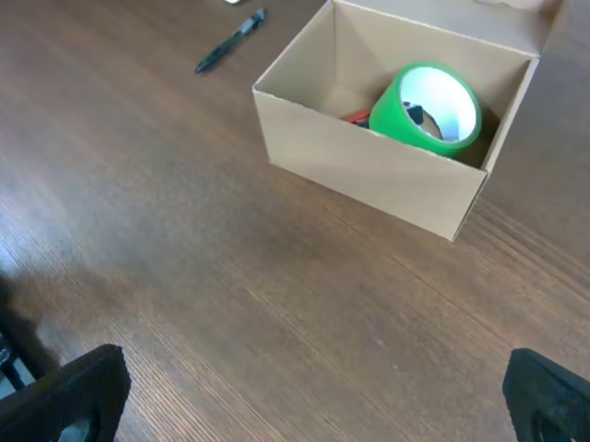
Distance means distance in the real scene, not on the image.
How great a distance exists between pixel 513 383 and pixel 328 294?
24.5 cm

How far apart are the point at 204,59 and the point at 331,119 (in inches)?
10.22

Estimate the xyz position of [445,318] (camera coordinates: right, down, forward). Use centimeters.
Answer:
(12.1, 7.8, 31.3)

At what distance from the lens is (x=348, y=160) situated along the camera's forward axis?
0.327 m

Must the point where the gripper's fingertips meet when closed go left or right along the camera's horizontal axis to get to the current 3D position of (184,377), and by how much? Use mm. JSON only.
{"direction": "left", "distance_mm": 89}

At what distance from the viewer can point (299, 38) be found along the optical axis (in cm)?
35.6

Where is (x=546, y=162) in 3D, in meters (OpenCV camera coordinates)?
(0.248, -0.058, 0.378)

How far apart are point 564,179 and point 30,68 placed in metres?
0.628

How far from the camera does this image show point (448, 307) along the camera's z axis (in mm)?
317

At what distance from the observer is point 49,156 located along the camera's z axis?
436mm

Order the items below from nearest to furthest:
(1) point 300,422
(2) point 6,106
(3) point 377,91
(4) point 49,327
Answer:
1. (1) point 300,422
2. (4) point 49,327
3. (3) point 377,91
4. (2) point 6,106

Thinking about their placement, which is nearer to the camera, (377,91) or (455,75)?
(455,75)

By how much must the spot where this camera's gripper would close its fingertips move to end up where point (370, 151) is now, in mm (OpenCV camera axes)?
(52, -87, 204)

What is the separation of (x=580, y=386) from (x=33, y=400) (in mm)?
95

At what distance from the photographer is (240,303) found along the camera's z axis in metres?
0.335

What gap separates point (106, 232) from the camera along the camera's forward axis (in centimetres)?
38.1

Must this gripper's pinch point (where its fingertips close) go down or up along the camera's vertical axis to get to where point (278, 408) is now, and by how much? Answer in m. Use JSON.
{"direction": "down", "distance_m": 0.103}

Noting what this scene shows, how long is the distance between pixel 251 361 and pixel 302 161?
0.184m

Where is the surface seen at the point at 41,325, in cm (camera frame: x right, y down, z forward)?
(-21.0, 8.7, 34.1)

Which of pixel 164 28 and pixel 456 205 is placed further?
pixel 164 28

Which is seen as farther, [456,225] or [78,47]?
[78,47]

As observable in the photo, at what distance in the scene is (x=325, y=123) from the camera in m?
0.310

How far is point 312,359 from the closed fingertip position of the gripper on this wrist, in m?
0.224

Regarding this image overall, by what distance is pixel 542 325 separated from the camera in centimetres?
30.2

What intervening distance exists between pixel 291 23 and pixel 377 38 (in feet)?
0.575

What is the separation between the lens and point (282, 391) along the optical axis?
29.8cm

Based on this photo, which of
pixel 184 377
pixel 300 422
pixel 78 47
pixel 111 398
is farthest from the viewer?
pixel 78 47
